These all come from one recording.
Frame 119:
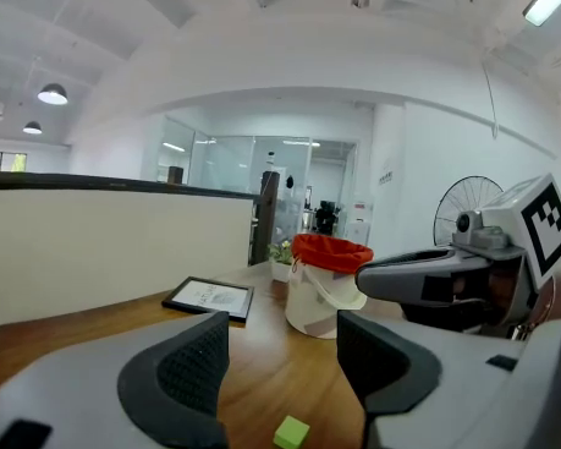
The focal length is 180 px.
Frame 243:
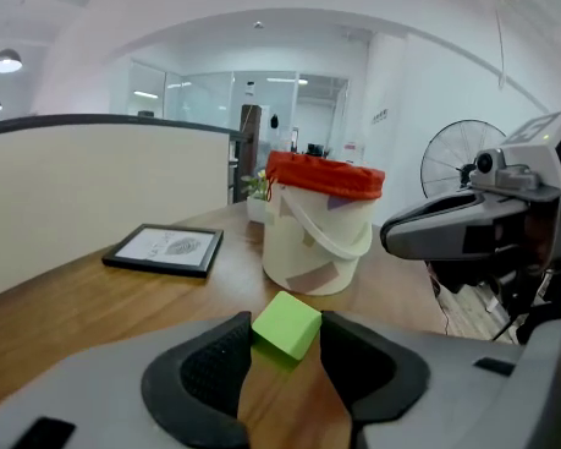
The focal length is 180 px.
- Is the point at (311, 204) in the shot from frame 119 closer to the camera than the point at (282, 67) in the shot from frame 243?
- no
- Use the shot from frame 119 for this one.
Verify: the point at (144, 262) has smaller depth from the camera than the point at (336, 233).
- yes
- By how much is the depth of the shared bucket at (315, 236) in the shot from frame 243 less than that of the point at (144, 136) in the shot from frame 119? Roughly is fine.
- 7 feet
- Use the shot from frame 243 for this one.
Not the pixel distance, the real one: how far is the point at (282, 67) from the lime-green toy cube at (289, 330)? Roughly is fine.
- 13 feet
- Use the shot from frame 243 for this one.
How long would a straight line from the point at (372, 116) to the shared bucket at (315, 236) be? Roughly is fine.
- 8 feet
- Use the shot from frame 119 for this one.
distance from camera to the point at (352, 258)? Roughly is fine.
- 1 foot
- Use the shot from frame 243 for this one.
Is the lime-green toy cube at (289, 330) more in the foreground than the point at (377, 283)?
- yes
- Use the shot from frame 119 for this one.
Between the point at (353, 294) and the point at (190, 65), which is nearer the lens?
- the point at (353, 294)
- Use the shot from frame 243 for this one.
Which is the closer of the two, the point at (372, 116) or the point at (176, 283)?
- the point at (176, 283)
